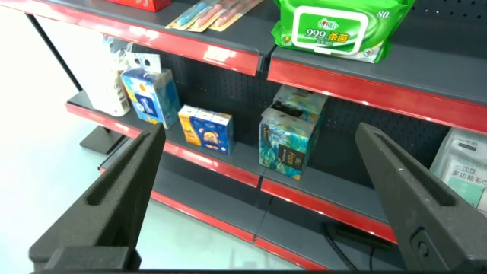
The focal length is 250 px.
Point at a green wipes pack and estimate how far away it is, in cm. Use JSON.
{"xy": [344, 29], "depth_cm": 39.2}
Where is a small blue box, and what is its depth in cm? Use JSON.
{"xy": [149, 86], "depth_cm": 74.4}
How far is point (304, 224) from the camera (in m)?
0.995
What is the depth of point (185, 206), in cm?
105.6
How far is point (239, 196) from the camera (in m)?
1.074
